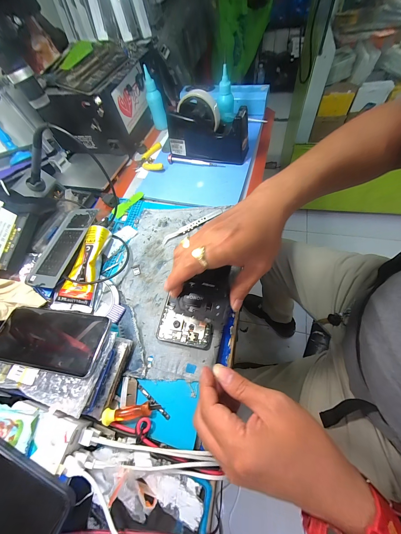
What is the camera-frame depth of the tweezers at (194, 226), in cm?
37.3
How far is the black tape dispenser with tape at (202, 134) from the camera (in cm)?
42.3
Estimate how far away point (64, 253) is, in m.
0.36
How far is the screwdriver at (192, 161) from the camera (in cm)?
44.3
